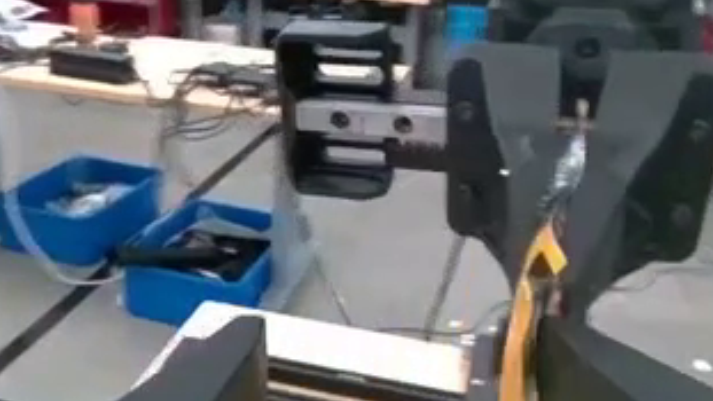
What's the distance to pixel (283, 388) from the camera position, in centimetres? Looks like 77.1 centimetres.
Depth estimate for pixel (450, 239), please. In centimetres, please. The camera is 324.8 centimetres from pixel (450, 239).
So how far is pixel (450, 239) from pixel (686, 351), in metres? Just about 1.078 metres.
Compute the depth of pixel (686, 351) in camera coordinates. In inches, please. Estimated at 98.7 inches.
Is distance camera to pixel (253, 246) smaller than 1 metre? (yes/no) No
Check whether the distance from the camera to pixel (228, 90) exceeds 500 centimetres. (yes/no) No
